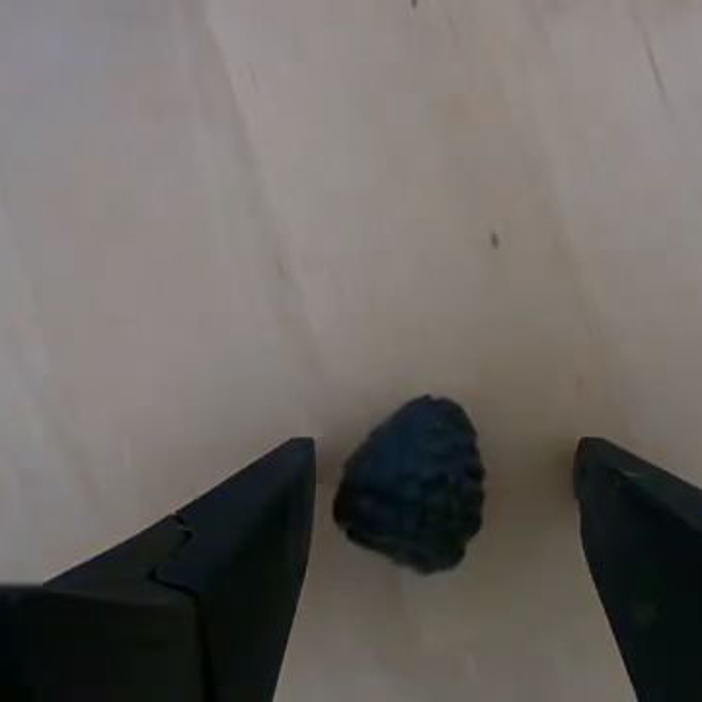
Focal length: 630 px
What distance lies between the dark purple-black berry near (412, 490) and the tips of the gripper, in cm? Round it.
1 cm

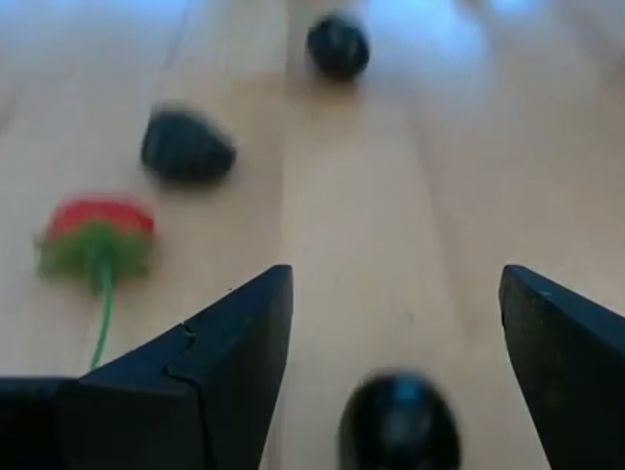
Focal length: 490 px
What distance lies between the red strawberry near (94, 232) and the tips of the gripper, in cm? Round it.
8 cm

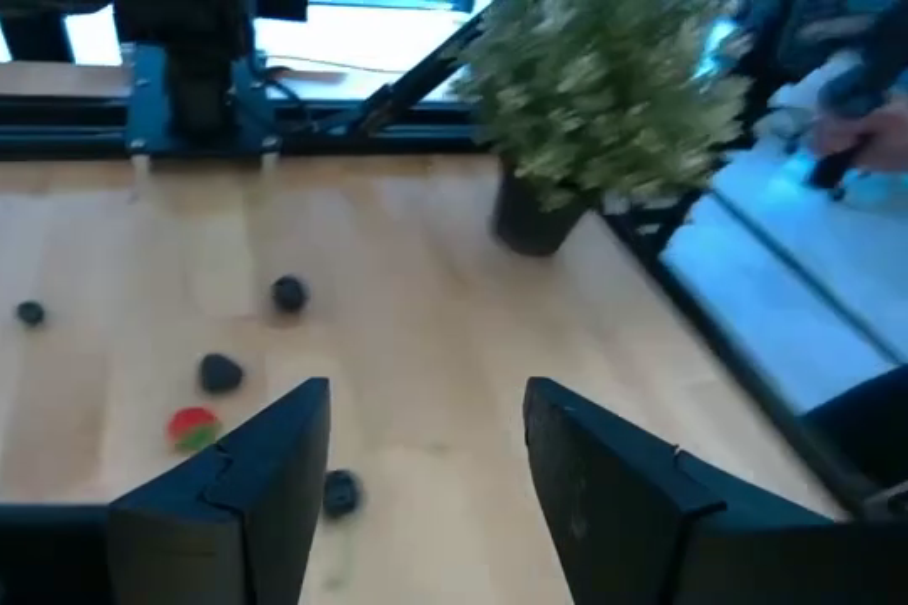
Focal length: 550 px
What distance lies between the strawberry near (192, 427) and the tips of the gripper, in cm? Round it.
22 cm

